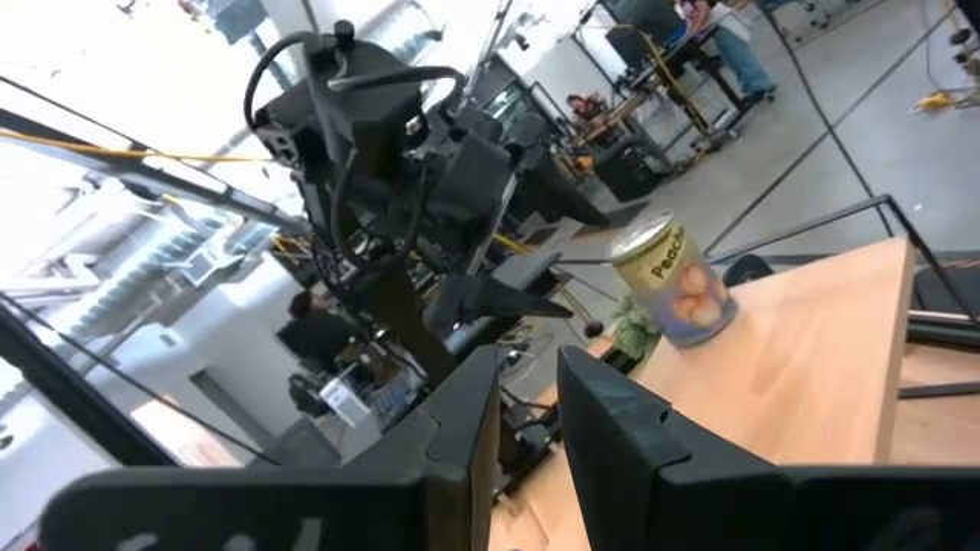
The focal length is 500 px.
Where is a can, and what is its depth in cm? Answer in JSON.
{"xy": [679, 290], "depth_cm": 40.7}
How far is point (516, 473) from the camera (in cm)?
74.6
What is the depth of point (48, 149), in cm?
178.5
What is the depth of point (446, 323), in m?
0.337
